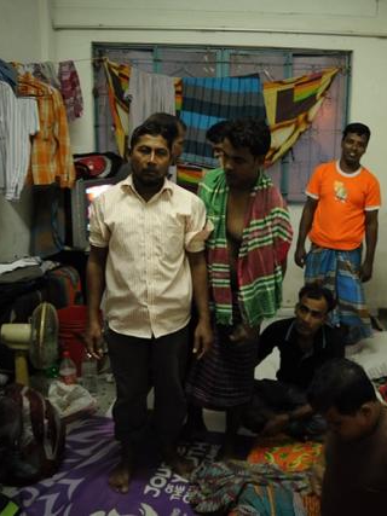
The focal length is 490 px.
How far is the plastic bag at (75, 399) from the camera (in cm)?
280.5
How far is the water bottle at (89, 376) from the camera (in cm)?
328.5
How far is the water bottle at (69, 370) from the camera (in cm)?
312.0
